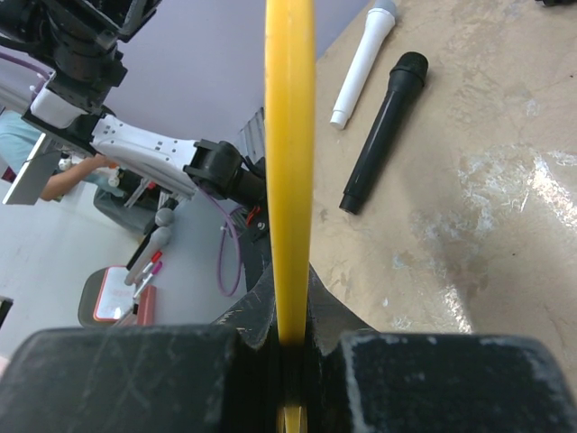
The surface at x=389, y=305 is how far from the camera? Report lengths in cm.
38.8 cm or so.
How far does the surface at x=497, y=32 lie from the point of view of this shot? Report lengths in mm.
I'd say 434 mm.
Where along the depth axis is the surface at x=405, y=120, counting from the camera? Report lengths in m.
That's 0.490 m.
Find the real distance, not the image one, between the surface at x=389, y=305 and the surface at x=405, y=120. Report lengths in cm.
My estimate is 25.8 cm.
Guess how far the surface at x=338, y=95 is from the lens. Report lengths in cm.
Estimated at 64.8 cm.
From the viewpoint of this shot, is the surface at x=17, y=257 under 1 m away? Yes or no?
No.
